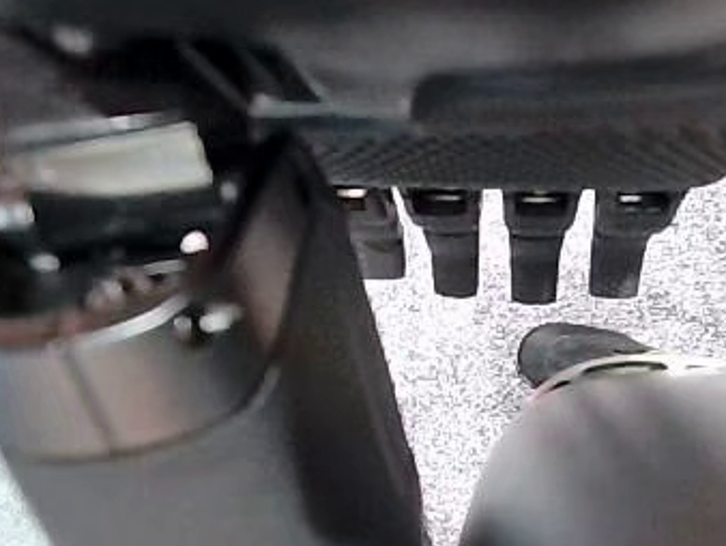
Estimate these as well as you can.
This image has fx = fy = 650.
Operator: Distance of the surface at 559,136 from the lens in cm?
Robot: 7
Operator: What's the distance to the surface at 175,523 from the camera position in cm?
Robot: 7
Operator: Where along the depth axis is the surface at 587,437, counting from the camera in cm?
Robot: 10
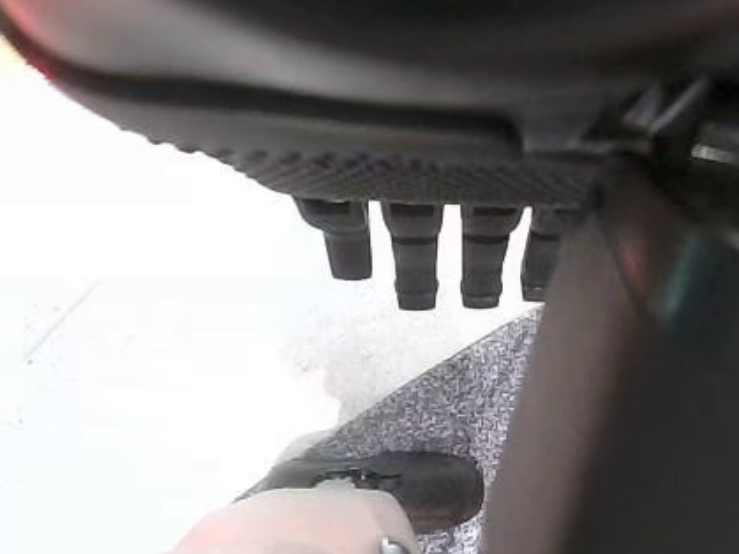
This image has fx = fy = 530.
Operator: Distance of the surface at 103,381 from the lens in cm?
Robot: 51
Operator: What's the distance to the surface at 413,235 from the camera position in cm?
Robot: 13
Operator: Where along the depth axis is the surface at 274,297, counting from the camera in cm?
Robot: 53
